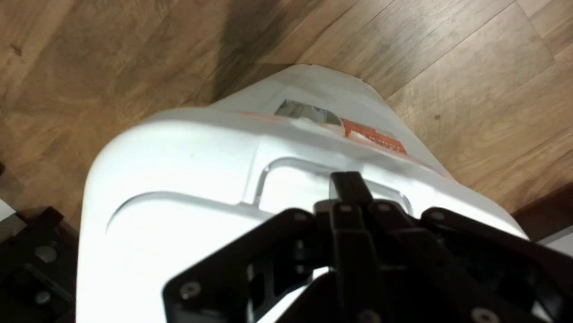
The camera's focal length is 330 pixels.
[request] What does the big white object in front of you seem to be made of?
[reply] Smooth plastic.
[request] How far off is the point at 286,188 from whoever took this picture? I need it in m.
[reply] Roughly 0.176 m.
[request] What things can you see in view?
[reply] A large white rounded object with an orange label, a wood-look floor, and black gripper parts.
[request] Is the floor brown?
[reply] Yes, it is brown.
